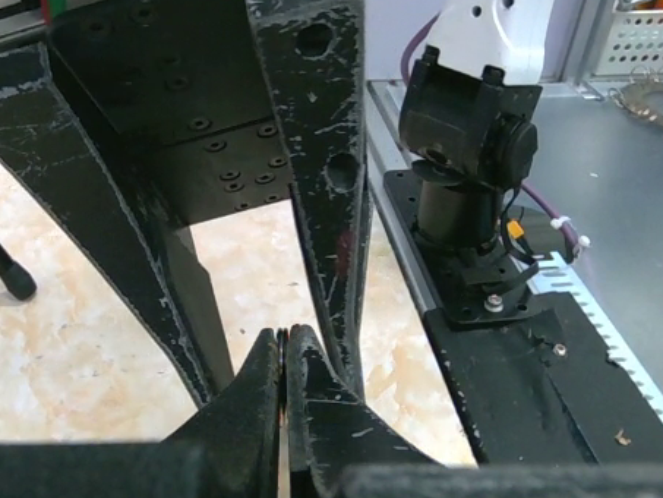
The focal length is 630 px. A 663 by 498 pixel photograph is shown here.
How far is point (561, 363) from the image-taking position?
422 millimetres

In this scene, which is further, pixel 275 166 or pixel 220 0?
pixel 275 166

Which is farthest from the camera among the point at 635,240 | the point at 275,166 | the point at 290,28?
the point at 635,240

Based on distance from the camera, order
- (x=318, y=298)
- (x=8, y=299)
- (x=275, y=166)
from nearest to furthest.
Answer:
(x=318, y=298) → (x=275, y=166) → (x=8, y=299)

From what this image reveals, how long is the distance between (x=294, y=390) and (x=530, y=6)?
0.356 metres

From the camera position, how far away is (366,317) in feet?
1.481

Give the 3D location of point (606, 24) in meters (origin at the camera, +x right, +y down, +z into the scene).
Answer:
(0.322, -0.264, 0.767)

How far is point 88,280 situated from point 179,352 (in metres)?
0.331

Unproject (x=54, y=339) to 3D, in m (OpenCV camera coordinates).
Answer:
(-0.186, 0.060, 0.411)

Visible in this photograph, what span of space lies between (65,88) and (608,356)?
1.311 ft

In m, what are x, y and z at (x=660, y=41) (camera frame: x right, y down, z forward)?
(0.400, -0.252, 0.798)

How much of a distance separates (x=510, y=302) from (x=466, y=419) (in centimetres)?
10.9

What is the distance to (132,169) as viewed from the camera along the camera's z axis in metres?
0.153

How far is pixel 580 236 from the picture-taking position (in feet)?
1.780

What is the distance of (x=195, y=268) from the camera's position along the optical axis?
0.184 meters

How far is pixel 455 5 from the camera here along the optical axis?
1.333 feet

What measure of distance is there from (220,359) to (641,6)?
2.580 feet

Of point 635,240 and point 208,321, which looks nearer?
point 208,321

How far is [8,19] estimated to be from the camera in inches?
4.88

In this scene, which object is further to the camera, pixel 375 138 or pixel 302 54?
pixel 375 138

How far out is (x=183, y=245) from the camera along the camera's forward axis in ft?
0.592

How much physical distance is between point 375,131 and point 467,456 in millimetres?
394

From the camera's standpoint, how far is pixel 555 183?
1.994ft
